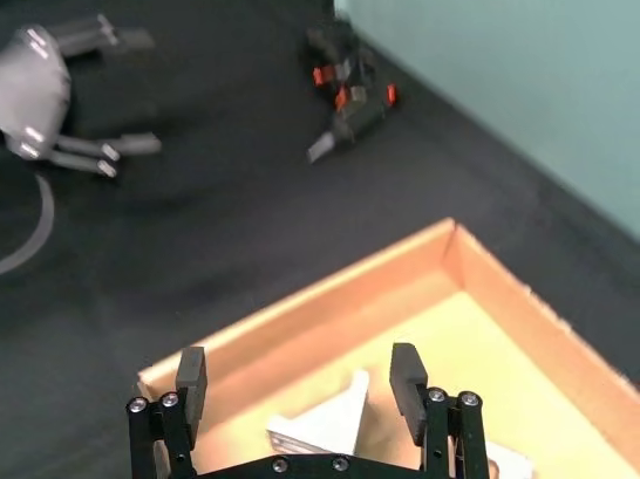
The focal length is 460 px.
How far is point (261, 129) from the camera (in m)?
0.408
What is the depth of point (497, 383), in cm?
25.3
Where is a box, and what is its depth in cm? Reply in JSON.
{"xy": [435, 292], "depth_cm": 29.3}
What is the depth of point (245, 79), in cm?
46.1
